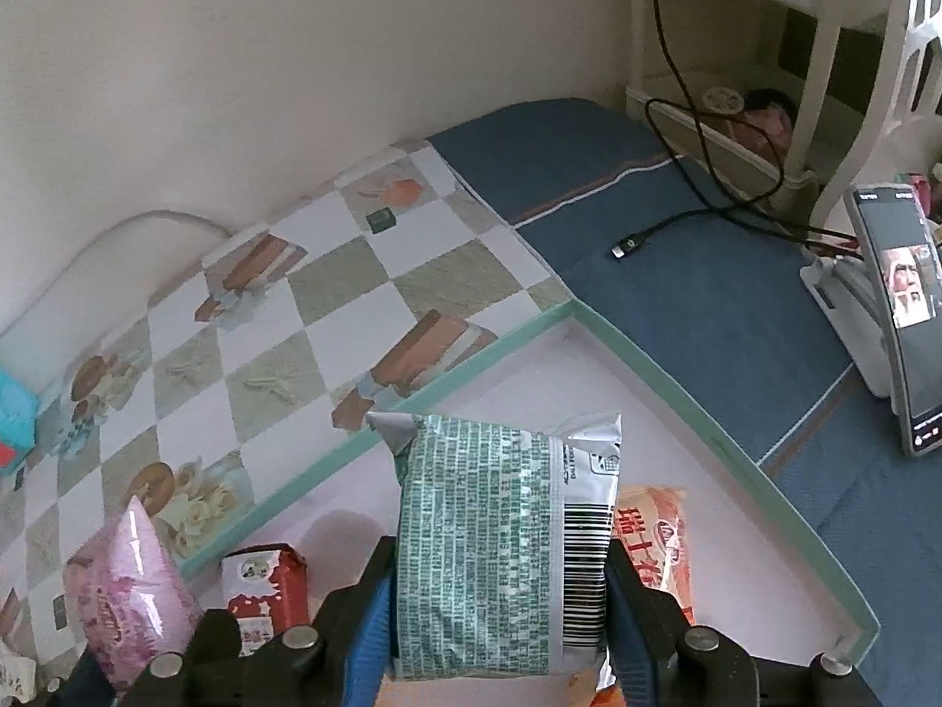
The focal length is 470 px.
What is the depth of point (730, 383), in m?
0.241
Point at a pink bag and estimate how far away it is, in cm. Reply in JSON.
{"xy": [132, 598], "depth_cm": 10.0}
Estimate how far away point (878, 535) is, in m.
0.190
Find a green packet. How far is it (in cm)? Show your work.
Pixel: (506, 521)
Edges: (397, 545), (607, 545)
Apparent span = 607 - 397 = 210 px
Real span ≈ 4.8 cm
Depth = focal length * real span / apparent span = 470 * 4.8 / 210 = 10.7 cm
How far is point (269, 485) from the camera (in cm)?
24.3
